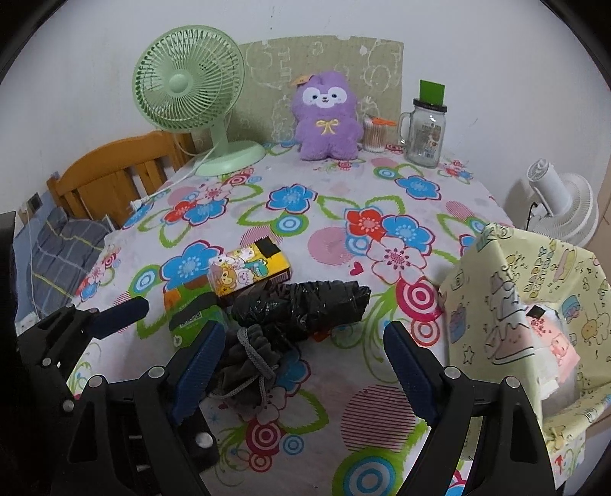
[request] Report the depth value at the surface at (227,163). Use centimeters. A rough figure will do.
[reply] Depth: 44 centimeters.
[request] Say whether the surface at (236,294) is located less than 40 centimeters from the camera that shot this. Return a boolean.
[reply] True
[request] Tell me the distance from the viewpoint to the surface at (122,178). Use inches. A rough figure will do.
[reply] Maybe 24 inches.
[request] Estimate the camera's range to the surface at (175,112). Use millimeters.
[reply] About 307 millimeters.
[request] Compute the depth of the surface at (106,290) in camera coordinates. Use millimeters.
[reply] It's 245 millimeters away.
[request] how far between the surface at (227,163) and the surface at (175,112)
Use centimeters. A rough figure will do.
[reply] My estimate is 16 centimeters.
